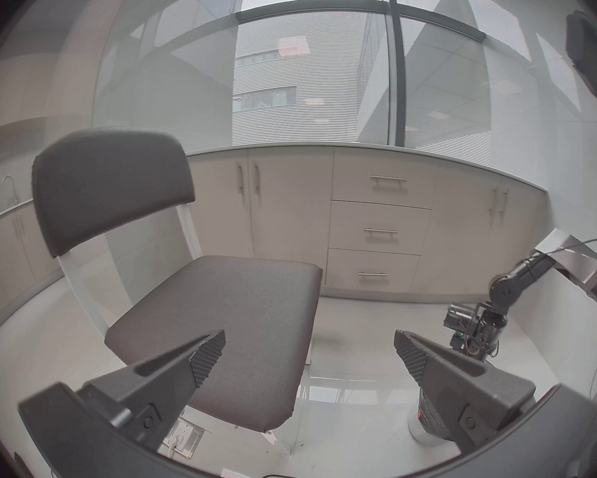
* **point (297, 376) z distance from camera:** 0.20 meters.
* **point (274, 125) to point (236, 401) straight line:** 1.42 meters.
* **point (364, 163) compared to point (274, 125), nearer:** Point (364, 163).
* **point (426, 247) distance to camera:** 0.74 meters.
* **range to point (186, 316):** 0.28 meters.
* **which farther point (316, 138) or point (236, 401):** Point (316, 138).
